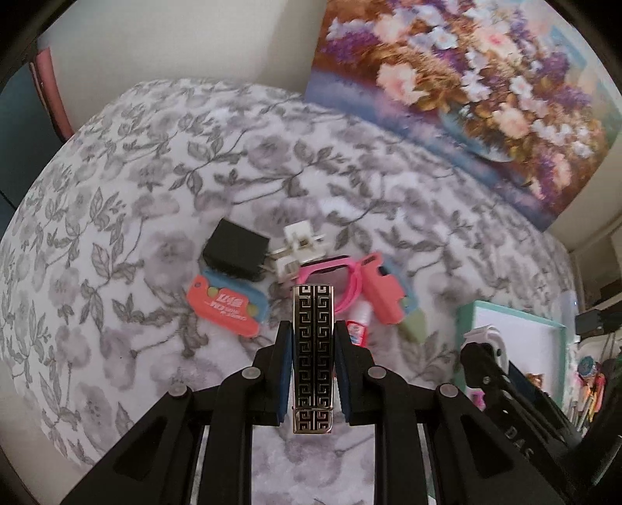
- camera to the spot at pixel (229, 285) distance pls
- The spot at pixel (229, 285) sits about 19.6 centimeters away.
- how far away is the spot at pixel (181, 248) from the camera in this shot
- About 22.0 centimeters from the camera.
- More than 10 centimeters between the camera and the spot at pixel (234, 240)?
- yes
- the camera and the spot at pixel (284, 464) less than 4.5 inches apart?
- no
